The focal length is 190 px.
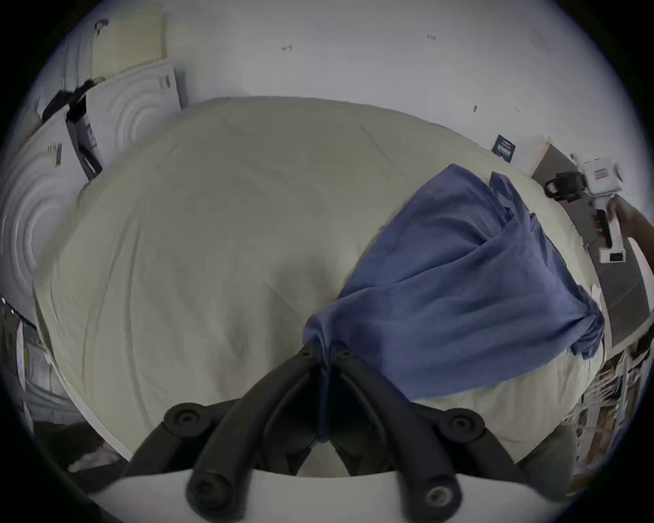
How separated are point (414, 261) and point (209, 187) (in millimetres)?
255

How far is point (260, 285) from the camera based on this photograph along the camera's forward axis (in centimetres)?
14.9

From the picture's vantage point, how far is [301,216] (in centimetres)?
19.1

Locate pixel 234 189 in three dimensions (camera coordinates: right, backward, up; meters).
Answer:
(-0.113, -0.207, 0.088)

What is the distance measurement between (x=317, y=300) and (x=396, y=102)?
40.58 inches

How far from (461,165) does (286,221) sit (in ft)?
1.484

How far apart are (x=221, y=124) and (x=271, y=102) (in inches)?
11.69

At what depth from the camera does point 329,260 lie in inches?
6.51

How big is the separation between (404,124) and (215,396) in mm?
775

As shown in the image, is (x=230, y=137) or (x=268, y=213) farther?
(x=230, y=137)

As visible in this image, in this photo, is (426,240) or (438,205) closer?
(426,240)

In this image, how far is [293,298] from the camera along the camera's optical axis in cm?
14.7

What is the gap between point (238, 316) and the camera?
0.135 metres

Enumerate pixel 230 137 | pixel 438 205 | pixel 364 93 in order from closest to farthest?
1. pixel 438 205
2. pixel 230 137
3. pixel 364 93

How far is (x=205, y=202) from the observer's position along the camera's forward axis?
0.192m

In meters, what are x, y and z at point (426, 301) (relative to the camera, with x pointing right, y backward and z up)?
(0.086, -0.152, -0.034)

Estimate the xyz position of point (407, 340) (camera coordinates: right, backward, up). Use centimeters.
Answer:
(6.3, -13.6, -6.2)

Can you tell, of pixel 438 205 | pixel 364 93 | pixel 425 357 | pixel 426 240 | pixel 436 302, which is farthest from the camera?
pixel 364 93

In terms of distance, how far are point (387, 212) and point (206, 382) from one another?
237mm

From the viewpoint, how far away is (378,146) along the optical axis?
324 millimetres

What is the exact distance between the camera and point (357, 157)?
279 millimetres

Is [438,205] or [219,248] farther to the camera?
[438,205]

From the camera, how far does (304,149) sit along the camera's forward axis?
0.905 feet
